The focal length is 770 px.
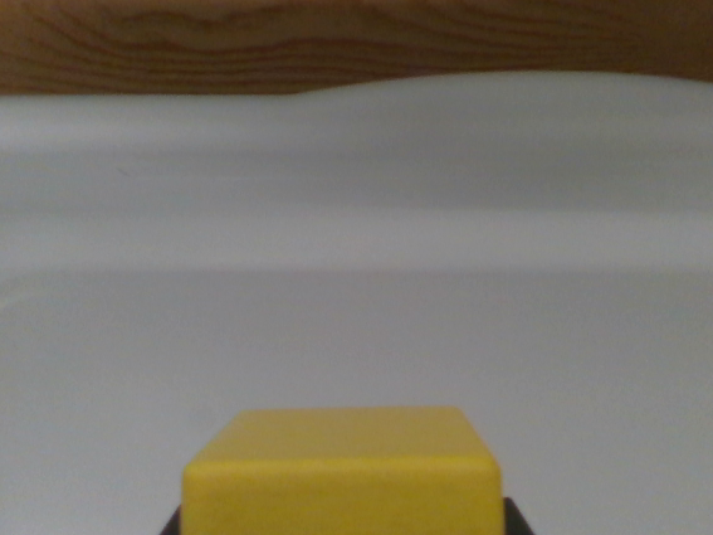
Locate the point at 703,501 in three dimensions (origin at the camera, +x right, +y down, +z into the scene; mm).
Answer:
(151, 102, 340)

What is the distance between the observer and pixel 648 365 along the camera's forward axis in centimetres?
33.9

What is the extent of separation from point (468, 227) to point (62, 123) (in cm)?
17.9

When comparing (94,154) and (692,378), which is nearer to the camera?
(94,154)

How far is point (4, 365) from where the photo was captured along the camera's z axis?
0.347m

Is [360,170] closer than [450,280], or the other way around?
[360,170]

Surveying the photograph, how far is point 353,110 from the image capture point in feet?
0.716

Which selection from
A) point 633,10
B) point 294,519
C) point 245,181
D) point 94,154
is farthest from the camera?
point 633,10

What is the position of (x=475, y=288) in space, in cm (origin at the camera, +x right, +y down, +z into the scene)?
(5.3, 0.9, 34.0)

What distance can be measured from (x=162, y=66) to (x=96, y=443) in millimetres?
173

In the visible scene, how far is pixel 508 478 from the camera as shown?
34.2 centimetres

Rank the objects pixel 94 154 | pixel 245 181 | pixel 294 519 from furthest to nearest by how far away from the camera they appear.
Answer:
pixel 245 181 > pixel 94 154 > pixel 294 519

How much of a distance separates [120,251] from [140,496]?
0.110 metres

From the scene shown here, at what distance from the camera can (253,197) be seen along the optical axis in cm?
34.1

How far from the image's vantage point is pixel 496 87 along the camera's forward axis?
0.215m

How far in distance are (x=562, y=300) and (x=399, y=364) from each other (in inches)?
3.04

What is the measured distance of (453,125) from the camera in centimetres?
22.1

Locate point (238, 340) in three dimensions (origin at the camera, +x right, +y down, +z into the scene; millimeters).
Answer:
(-53, 33, 344)

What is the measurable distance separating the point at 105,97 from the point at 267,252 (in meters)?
0.130

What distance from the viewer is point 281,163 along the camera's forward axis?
0.783 feet

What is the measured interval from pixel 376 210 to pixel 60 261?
142mm

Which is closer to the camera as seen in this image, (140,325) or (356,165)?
(356,165)

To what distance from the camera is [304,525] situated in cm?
10.1
